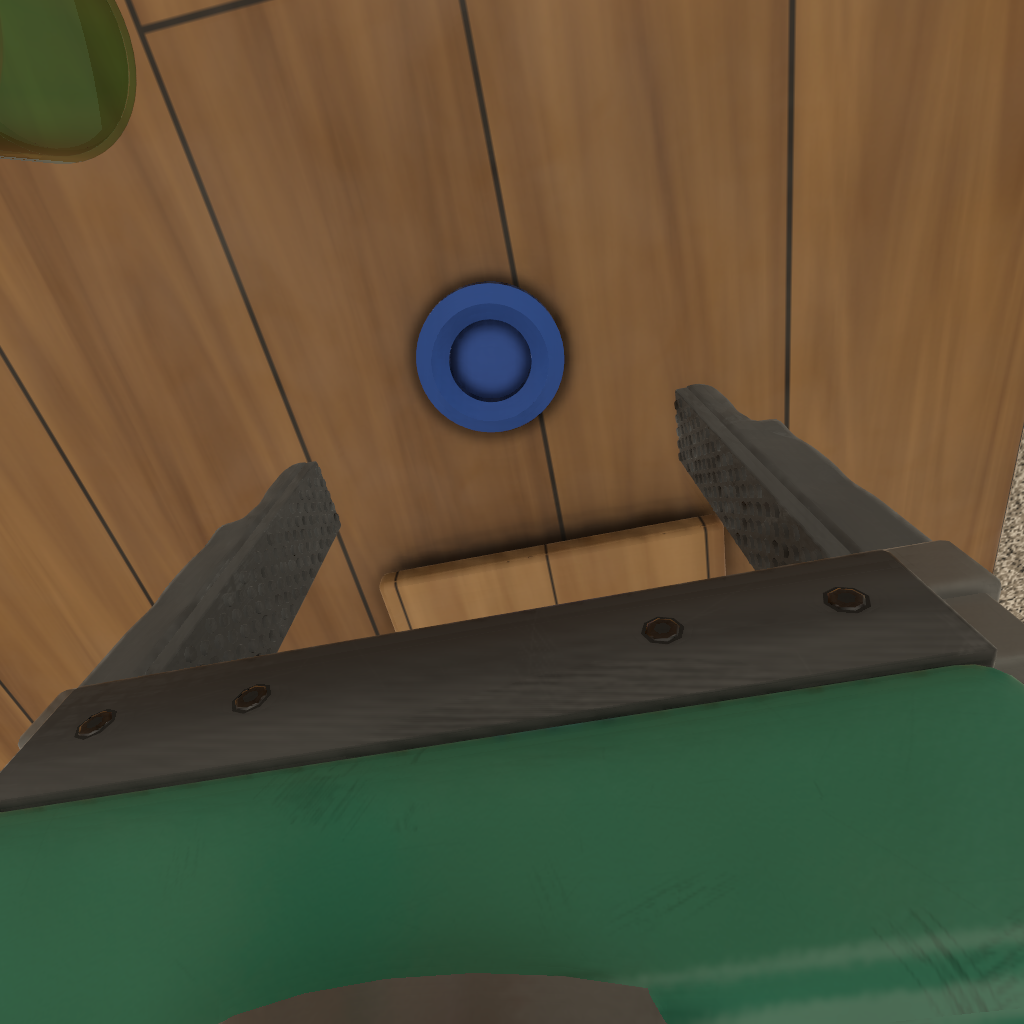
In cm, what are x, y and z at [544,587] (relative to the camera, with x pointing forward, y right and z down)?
(30.8, 1.7, 3.9)

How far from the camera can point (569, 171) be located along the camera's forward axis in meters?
0.243

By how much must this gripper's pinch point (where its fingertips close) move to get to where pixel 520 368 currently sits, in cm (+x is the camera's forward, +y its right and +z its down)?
(9.4, 0.8, -5.2)

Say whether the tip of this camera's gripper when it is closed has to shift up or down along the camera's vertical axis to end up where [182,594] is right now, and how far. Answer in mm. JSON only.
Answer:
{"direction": "down", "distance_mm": 33}

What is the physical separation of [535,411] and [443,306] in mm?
63

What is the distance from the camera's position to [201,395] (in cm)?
28.5

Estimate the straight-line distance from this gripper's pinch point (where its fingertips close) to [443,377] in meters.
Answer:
0.102

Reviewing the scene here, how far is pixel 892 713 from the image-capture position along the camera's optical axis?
0.052 metres

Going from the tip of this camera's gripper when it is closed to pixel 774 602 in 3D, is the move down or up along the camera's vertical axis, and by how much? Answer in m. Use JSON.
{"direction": "down", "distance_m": 0.027}

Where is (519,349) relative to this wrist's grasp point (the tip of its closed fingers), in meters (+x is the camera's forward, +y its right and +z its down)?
(0.089, 0.007, -0.060)

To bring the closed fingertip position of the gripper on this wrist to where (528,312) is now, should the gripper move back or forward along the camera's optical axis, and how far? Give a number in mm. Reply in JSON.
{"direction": "forward", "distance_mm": 72}

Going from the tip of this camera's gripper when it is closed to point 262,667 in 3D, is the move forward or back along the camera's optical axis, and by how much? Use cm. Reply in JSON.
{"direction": "back", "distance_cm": 10.8}

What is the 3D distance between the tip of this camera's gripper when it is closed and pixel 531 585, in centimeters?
13.4

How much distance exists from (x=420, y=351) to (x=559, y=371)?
0.064m

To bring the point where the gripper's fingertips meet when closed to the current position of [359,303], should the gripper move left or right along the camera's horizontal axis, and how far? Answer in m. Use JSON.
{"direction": "left", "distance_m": 0.065}

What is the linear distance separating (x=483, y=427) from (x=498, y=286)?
64mm

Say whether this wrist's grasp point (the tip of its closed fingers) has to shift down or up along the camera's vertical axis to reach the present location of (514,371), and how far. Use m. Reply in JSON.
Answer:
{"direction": "up", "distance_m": 0.050}

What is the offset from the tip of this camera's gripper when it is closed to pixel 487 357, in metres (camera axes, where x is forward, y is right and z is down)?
(0.091, -0.007, -0.056)

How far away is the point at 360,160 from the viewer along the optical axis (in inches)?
9.46

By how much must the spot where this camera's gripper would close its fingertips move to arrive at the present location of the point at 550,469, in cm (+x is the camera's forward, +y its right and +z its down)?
(12.0, 2.4, -0.6)
